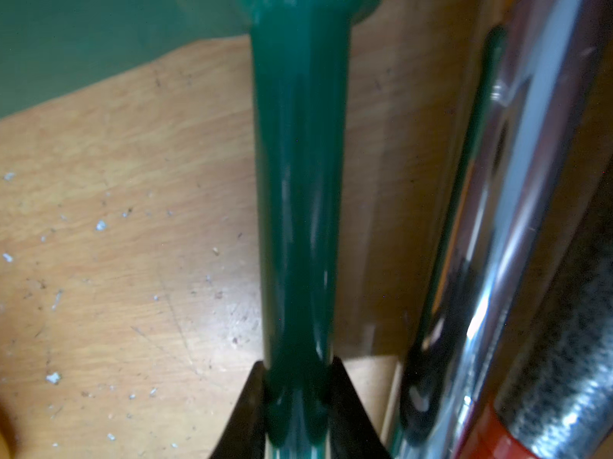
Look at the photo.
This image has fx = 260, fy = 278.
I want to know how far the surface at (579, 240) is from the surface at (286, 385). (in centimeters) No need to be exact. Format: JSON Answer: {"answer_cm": 9}
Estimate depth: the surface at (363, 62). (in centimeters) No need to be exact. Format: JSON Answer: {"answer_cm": 7}
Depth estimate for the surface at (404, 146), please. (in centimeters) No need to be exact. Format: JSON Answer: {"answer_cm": 8}
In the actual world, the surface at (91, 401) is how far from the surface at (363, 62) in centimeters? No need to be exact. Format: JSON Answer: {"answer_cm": 17}
